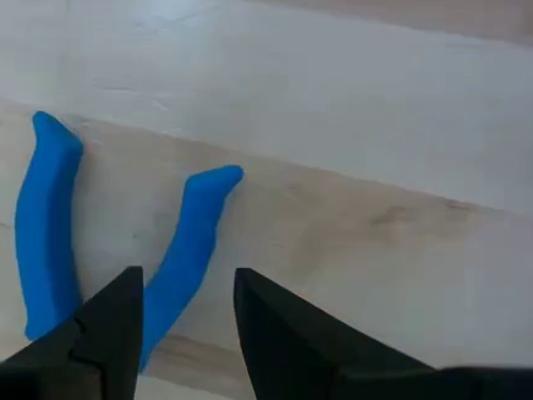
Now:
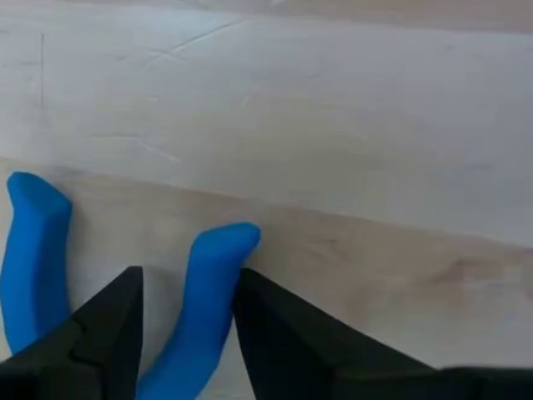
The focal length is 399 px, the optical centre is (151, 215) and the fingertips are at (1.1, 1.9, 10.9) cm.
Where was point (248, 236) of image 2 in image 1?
[233, 177]
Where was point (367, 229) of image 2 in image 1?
[323, 177]
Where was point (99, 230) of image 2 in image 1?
[104, 170]
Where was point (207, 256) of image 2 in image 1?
[197, 194]
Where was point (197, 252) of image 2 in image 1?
[189, 192]
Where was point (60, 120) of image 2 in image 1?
[77, 73]
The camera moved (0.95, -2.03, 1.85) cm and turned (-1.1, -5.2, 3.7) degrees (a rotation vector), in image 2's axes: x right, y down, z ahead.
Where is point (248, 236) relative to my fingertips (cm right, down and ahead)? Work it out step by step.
Same point in image 1: (233, 177)
Lens distortion: small
Without the rotation = (233, 177) rotated by (1.1, 5.2, -3.7) degrees = (269, 162)
Shift in y = 162 − 236 = -74 px
Pixels from centre = 162 − 215 = -53 px
Depth = (focal length × move down − pixels from centre × move ahead) / shift = (399 × (-2.03) − (-53) × 1.85) / (-74) = (-809.97 − (-98.05)) / (-74) = -711.92 / (-74) = 9.6 cm
Right of the camera = (x − centre x) × depth / focal length = (248 − 151) × 9.6 / 399 = 2.3 cm
Down from the camera = (y − centre y) × depth / focal length = (236 − 215) × 9.6 / 399 = 0.5 cm
From the fingertips = (right, down, depth) − fingertips = (2.3, 0.5, 9.6) − (1.1, 1.9, 10.9) = (1.2, -1.4, -1.3) cm
Would the fingertips close on that exact spot? maybe
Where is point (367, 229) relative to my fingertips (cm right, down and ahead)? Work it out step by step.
Same point in image 1: (323, 177)
Lens distortion: small
Without the rotation = (323, 177) rotated by (1.1, 5.2, -3.7) degrees = (365, 155)
Shift in y = 155 − 229 = -74 px
Pixels from centre = 155 − 215 = -60 px
Depth = (focal length × move down − pixels from centre × move ahead) / shift = (399 × (-2.03) − (-60) × 1.85) / (-74) = (-809.97 − (-111)) / (-74) = -698.97 / (-74) = 9.4 cm
Right of the camera = (x − centre x) × depth / focal length = (367 − 151) × 9.4 / 399 = 5.1 cm
Down from the camera = (y − centre y) × depth / focal length = (229 − 215) × 9.4 / 399 = 0.3 cm
From the fingertips = (right, down, depth) − fingertips = (5.1, 0.3, 9.4) − (1.1, 1.9, 10.9) = (4.0, -1.6, -1.5) cm
Would the fingertips close on that exact spot? no
